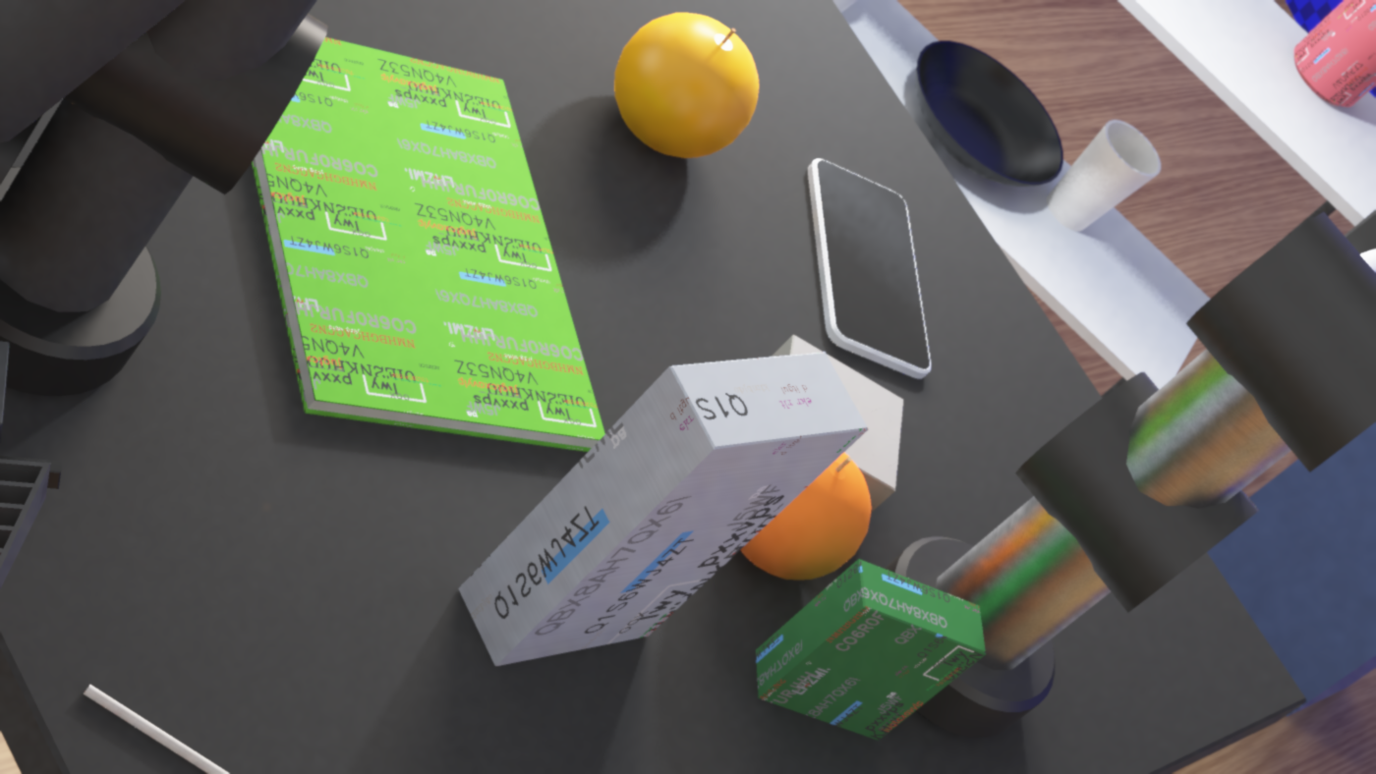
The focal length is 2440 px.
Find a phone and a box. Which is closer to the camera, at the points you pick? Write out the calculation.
Phone: pixel (868, 269), depth ≈ 142.7 cm
Box: pixel (869, 650), depth ≈ 114.8 cm
Comparison: 114.8 < 142.7
Closer: box
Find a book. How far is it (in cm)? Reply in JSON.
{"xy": [419, 255], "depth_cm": 120.7}
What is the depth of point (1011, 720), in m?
1.240
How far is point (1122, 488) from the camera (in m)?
1.139
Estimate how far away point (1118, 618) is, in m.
1.380
